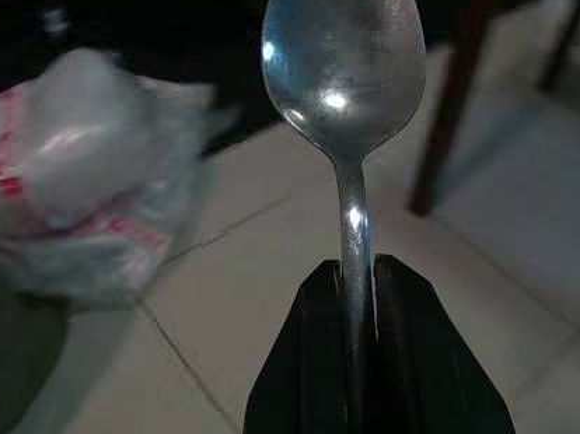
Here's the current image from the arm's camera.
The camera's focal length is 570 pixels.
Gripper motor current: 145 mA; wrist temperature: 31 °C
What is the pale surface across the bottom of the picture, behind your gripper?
It is a tiled floor.
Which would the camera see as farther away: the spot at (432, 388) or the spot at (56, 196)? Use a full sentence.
Of the spot at (432, 388) and the spot at (56, 196), the camera is farther from the spot at (56, 196).
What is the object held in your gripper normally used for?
Eating or stirring food.
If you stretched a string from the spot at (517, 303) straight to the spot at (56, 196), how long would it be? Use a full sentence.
Taking depth into account, the spot at (517, 303) and the spot at (56, 196) are 0.75 m apart.
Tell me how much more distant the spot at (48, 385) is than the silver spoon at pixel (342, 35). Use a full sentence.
The offset in depth of the spot at (48, 385) relative to the silver spoon at pixel (342, 35) is 0.73 m.
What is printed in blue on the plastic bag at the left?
The printing is red or pink, not blue.
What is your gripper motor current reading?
145 mA
